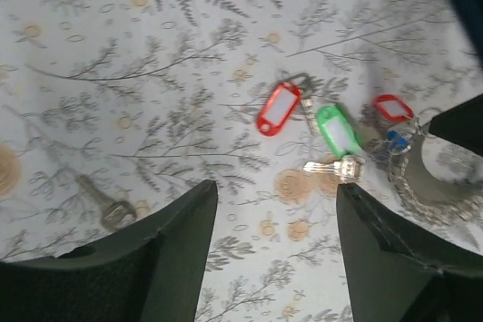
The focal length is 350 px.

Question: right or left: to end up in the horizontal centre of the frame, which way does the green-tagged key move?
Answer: left

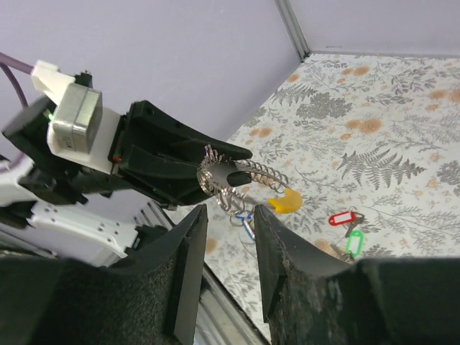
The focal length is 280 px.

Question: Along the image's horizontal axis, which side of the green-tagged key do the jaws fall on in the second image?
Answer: left

